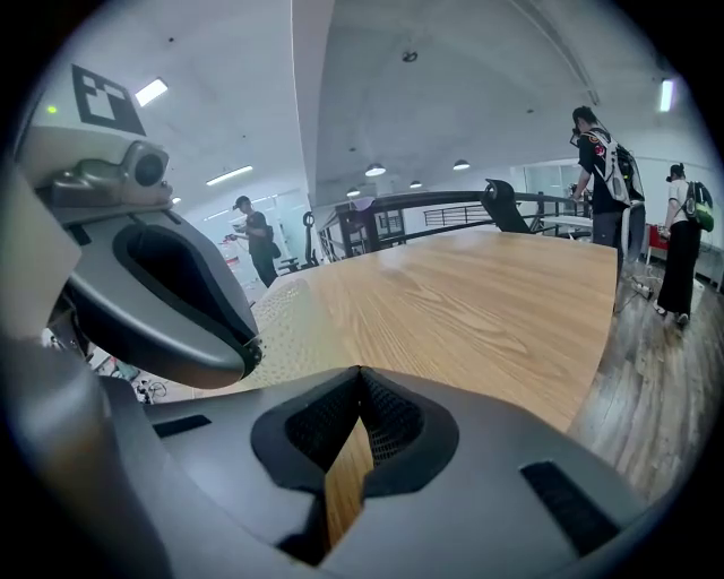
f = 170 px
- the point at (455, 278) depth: 34.1 cm
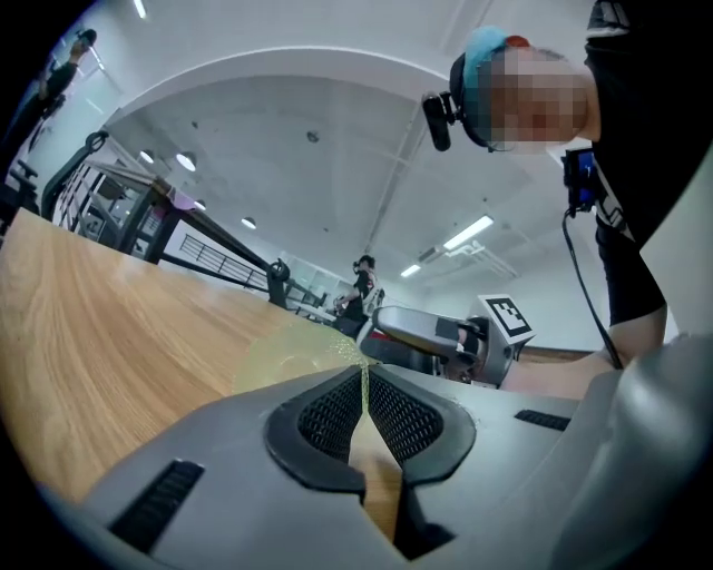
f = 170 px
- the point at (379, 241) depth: 515.3 cm
